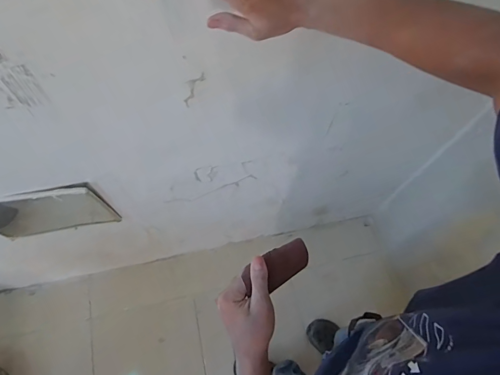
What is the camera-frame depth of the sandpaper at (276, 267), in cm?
46.0
